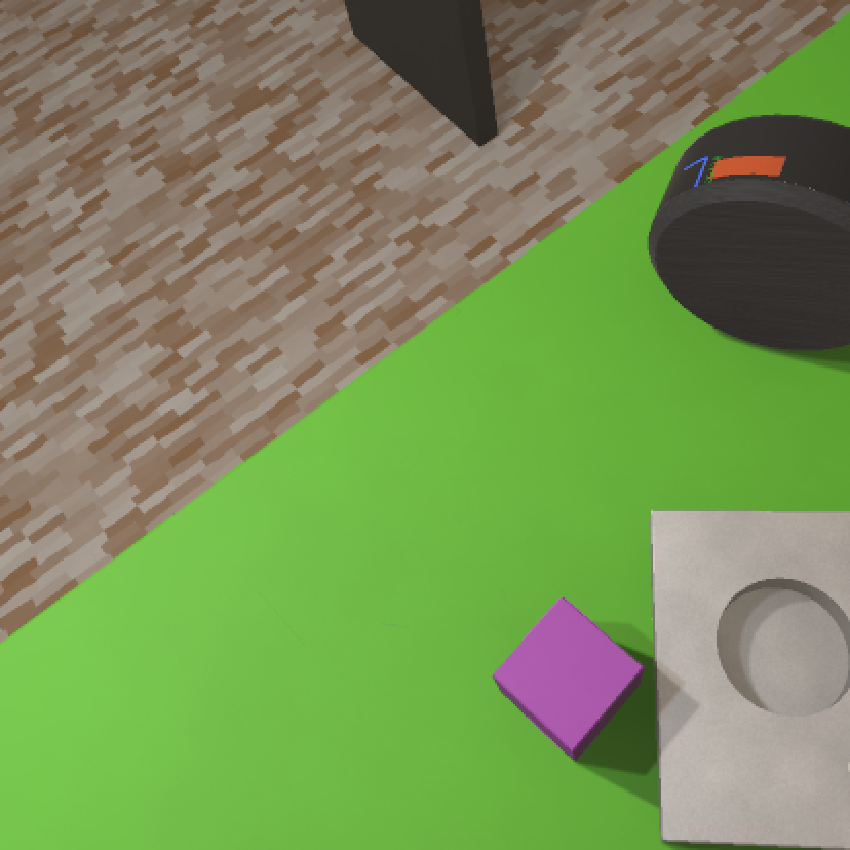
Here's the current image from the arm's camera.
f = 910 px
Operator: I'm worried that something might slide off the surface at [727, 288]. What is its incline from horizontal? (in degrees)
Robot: 90 deg
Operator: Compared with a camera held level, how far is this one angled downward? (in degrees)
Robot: 63 deg
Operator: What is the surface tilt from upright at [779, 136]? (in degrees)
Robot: 76 deg
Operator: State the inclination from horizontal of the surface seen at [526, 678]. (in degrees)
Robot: 0 deg
